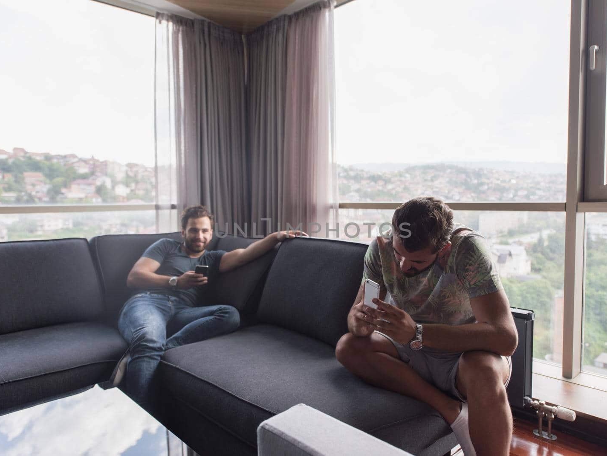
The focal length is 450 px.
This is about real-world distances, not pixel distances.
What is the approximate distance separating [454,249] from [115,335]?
158 cm

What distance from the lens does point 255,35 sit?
3.74m

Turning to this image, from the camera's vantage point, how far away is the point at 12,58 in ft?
9.66

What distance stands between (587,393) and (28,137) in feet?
11.6

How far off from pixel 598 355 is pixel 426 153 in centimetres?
146

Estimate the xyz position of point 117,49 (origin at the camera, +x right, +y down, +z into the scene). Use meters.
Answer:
(-1.38, -1.32, 3.38)

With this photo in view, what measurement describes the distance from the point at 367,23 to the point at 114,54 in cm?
186

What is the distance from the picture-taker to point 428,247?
1.41 m

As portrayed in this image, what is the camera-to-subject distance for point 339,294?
1874 mm

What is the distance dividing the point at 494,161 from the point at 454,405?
5.30 feet

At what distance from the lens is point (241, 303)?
7.45 ft

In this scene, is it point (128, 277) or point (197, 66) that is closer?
point (128, 277)

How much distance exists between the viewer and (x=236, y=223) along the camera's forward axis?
3819mm

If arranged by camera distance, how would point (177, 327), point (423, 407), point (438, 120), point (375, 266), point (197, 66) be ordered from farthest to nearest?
1. point (197, 66)
2. point (438, 120)
3. point (177, 327)
4. point (375, 266)
5. point (423, 407)

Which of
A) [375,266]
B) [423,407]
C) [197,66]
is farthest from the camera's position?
[197,66]

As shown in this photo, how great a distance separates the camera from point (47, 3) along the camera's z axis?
10.1ft

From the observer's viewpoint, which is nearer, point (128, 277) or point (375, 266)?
point (375, 266)

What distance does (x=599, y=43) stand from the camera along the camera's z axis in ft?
6.93

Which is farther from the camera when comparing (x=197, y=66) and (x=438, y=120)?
(x=197, y=66)

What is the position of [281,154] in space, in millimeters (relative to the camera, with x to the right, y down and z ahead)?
(-173, -567, 3515)

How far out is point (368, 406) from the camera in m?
1.34

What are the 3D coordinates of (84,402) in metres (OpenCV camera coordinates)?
(-0.72, 0.57, 1.50)

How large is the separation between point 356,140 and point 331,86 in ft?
1.37
